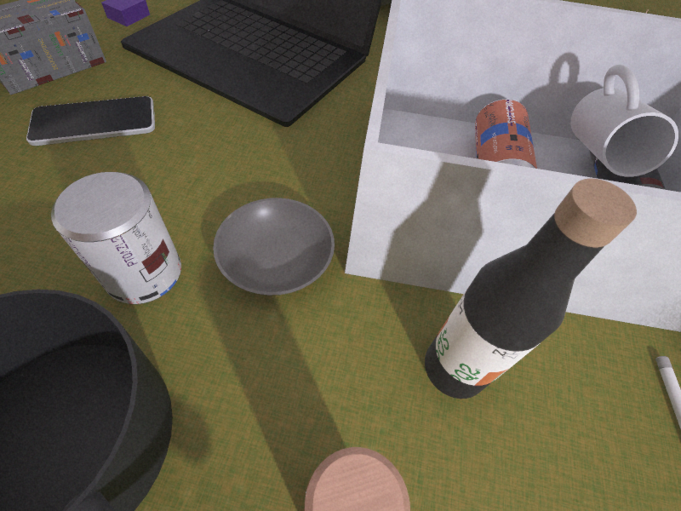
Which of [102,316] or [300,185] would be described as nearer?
[102,316]

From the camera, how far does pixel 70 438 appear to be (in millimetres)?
323

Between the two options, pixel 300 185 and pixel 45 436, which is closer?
pixel 45 436

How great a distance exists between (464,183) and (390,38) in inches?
6.92

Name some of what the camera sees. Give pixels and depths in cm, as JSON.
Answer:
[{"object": "bowl", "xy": [273, 246], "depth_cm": 44.2}, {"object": "phone", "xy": [90, 120], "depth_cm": 52.8}, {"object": "bottle", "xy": [524, 291], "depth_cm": 23.8}, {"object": "laptop", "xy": [263, 49], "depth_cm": 64.3}]

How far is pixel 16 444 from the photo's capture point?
0.318 metres

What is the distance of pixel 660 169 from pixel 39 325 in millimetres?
725

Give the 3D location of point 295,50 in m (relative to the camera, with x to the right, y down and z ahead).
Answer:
(-0.071, -0.326, 0.648)

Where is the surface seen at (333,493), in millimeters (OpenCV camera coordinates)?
(-4, 118, 202)

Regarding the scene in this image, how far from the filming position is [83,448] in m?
0.320

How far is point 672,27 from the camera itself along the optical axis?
455mm

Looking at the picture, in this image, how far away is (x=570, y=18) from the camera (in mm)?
464

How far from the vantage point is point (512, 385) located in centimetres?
37.8

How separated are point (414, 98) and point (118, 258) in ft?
1.434

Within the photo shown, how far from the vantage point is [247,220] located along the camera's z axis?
17.44 inches

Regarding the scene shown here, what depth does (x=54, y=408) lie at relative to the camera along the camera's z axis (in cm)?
33.4

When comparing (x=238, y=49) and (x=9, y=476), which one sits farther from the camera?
(x=238, y=49)

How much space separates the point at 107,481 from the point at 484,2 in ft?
1.855
